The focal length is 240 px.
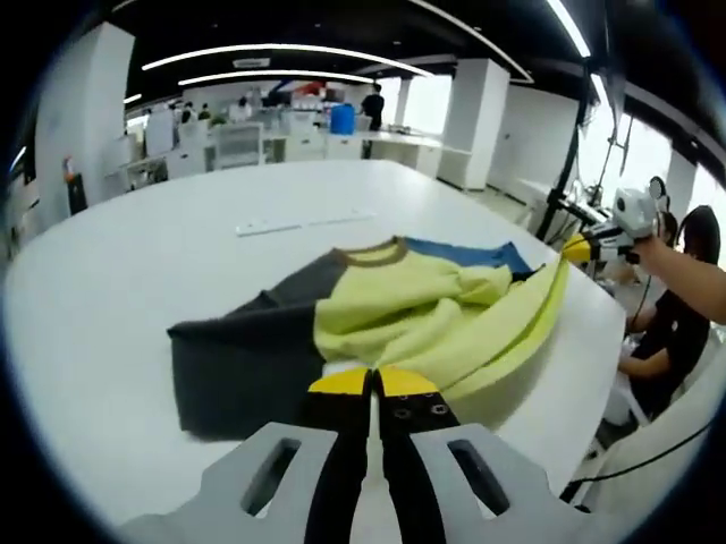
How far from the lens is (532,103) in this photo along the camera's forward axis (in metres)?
3.028

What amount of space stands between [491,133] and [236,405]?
472.0 cm

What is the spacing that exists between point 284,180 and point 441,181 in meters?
4.029

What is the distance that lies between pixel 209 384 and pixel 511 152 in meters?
5.261

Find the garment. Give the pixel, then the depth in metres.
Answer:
(396, 312), 0.276 metres

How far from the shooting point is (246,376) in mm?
189

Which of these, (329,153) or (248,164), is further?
(329,153)

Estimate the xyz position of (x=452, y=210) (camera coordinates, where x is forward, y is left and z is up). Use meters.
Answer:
(0.644, -0.225, 0.164)

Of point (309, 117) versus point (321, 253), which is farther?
point (309, 117)

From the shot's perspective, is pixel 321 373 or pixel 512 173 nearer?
pixel 321 373

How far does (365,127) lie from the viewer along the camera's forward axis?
138.19 inches

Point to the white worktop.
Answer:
[136, 272]

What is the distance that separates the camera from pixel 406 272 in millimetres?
363

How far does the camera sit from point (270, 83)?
14.790ft

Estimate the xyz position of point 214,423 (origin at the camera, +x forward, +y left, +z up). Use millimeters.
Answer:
(142, 137, -135)

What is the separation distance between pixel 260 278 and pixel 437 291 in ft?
0.779

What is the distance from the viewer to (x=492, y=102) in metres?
3.052

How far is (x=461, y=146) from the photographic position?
3.636m

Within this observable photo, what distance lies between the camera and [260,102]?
15.096 ft
